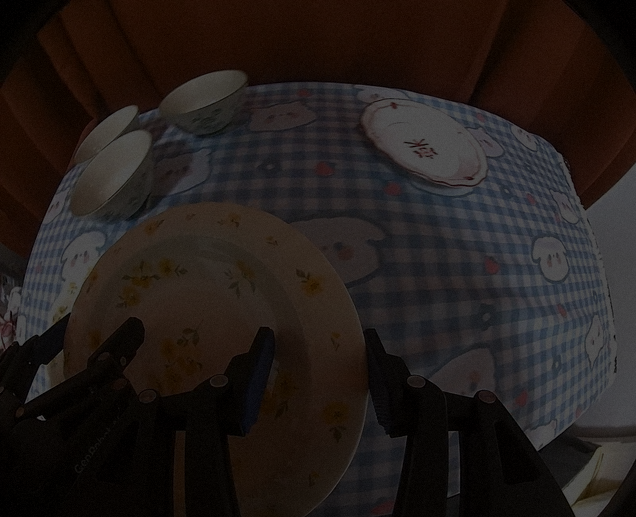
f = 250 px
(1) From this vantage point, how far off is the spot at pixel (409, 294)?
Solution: 0.210 metres or so.
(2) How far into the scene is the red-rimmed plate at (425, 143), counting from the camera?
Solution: Estimated at 0.277 metres.
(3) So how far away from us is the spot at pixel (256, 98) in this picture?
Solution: Looks like 0.320 metres.
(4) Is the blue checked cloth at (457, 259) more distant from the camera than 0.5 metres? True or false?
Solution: False
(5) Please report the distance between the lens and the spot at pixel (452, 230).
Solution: 0.237 metres.
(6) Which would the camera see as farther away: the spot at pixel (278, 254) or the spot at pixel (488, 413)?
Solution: The spot at pixel (278, 254) is more distant.
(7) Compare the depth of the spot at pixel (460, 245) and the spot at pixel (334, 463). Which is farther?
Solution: I think the spot at pixel (460, 245).
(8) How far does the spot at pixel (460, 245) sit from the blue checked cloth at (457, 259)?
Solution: The distance is about 0.018 metres.
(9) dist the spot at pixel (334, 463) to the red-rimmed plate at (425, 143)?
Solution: Estimated: 0.353 metres.
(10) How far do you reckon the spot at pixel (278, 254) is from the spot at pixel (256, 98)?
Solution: About 0.351 metres, straight-line.
